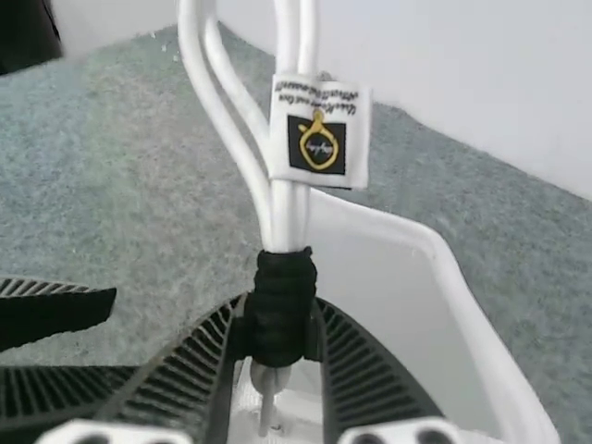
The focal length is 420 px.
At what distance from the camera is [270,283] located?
0.119m

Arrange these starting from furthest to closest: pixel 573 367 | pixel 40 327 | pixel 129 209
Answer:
pixel 129 209 → pixel 573 367 → pixel 40 327

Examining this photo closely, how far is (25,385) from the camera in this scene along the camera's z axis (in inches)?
4.54

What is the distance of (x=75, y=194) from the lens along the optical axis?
13.24 inches

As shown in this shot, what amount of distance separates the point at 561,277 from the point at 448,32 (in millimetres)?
232

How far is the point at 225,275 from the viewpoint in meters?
0.290

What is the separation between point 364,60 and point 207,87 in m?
0.369

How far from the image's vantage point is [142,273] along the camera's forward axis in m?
0.288

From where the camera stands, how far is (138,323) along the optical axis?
0.865 ft

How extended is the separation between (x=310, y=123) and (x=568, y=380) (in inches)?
9.67

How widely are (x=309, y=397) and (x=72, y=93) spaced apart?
393 mm

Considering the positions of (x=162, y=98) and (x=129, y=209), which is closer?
(x=129, y=209)

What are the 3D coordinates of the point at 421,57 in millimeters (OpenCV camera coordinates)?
(114, -161, 409)

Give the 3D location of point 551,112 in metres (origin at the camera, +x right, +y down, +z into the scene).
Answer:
(0.215, -0.096, 0.364)

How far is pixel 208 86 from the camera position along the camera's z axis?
0.125m

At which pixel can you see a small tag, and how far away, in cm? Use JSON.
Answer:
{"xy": [319, 139], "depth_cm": 11.3}

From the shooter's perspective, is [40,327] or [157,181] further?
[157,181]

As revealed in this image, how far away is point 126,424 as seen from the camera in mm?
74
